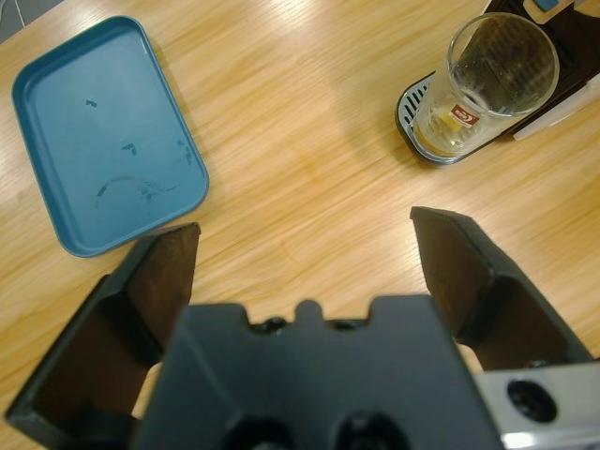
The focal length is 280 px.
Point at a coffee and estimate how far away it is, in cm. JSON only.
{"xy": [445, 141], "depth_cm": 21.6}
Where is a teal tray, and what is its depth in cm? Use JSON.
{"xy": [98, 131], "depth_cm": 29.7}
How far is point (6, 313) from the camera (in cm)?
29.1
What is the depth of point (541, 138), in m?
0.273
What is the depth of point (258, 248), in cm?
28.3
